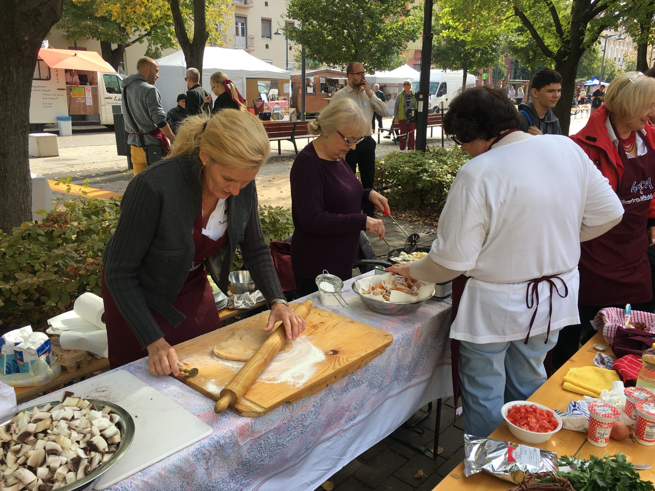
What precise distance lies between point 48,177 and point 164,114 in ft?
12.8

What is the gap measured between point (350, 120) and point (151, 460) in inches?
72.4

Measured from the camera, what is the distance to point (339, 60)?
55.5 ft

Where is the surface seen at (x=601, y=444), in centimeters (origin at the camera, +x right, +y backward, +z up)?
(92, -175, -67)

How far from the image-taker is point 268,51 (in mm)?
40559

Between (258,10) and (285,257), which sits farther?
(258,10)

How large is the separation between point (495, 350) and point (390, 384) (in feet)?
1.47

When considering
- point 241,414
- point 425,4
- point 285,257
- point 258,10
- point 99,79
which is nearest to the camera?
point 241,414

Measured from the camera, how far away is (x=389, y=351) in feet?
6.87

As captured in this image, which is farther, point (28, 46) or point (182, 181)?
point (28, 46)

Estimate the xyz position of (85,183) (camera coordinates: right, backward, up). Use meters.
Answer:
(-2.12, -4.55, 0.54)

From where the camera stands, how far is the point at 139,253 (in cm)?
176

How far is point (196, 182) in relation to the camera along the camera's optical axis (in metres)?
1.82

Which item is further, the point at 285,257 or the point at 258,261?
the point at 285,257

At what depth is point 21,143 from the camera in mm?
4190

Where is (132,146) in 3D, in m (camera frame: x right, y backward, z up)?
(-2.76, -7.35, 1.40)

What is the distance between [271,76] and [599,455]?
18927 mm

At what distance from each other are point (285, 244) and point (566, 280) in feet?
7.18

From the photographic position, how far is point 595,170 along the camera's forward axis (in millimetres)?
2046

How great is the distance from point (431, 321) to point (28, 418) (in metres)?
1.60

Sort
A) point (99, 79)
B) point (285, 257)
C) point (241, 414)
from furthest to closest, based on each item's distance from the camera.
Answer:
1. point (99, 79)
2. point (285, 257)
3. point (241, 414)

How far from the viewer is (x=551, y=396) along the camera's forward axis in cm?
204

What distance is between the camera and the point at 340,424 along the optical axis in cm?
196
